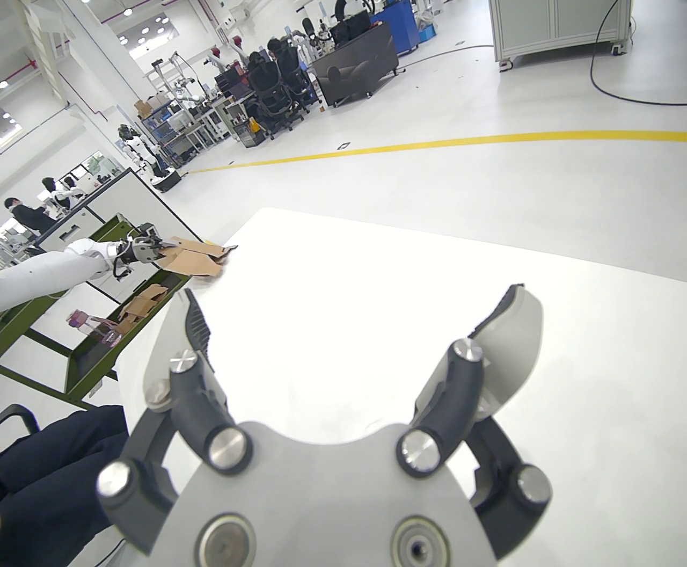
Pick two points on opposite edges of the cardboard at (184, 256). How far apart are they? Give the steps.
Real size ≈ 16.3 cm
Edges: (161, 253), (221, 262)
Apparent size = √((221 - 161)² + (262 - 253)²) = 61 px
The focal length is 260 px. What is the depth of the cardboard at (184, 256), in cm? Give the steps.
Depth = focal length × real size / apparent size = 260 × 16.3 / 61 = 69.5 cm
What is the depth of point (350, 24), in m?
3.455
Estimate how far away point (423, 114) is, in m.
2.357
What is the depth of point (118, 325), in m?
0.930
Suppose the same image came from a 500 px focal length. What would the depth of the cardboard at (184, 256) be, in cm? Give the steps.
Depth = focal length × real size / apparent size = 500 × 16.3 / 61 = 133.6 cm
